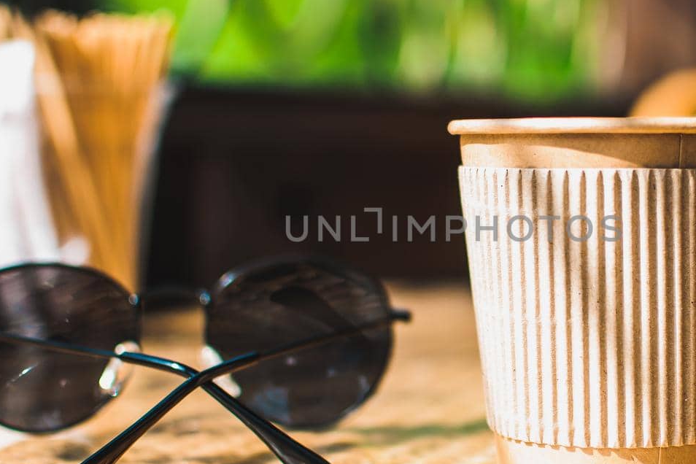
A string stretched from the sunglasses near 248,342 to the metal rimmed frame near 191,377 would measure 4.7 cm.
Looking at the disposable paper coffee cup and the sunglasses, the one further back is the sunglasses.
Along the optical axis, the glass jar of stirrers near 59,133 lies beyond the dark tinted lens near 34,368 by 12.0 cm.
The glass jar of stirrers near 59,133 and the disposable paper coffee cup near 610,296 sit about 27.8 cm from each other.
